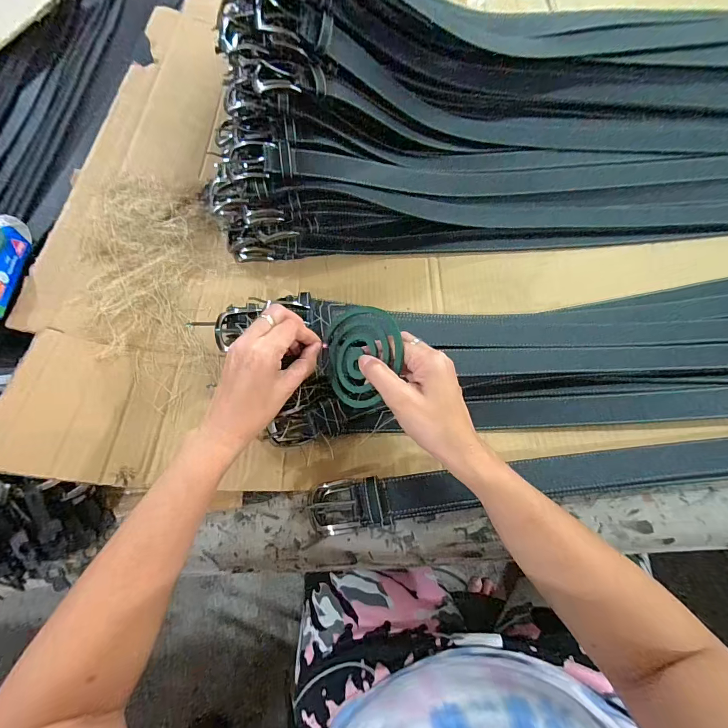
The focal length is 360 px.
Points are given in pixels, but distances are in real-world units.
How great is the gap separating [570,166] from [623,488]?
1.457ft

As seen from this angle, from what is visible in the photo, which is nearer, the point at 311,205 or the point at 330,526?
the point at 330,526

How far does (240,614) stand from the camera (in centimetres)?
98.2

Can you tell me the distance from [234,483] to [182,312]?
219 mm

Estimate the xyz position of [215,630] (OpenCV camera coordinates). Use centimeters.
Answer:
(-40.0, 71.6, 96.7)

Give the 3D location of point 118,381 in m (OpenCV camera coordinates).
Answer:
(-0.263, 0.018, 0.386)

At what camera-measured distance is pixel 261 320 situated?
32.2 cm

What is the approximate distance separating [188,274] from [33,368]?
0.624 ft

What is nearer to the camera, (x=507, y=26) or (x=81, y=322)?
(x=81, y=322)

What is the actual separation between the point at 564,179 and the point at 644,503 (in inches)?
17.69

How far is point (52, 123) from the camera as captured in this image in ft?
1.879

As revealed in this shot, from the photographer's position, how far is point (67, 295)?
1.334 feet

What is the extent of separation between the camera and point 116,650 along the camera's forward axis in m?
0.239

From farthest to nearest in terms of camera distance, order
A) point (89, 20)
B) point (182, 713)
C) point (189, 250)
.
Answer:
point (182, 713) → point (89, 20) → point (189, 250)

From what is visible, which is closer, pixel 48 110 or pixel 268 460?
pixel 268 460

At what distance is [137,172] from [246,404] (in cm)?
42.8

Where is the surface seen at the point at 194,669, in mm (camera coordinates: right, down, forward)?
(-443, 798, 939)

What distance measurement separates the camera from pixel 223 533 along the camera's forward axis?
1.192 feet

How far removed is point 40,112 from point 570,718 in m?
0.998

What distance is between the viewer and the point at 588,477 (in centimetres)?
36.8

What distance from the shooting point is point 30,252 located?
425mm

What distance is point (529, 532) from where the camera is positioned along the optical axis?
0.907 ft

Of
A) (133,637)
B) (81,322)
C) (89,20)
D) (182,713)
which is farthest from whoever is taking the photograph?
(182,713)
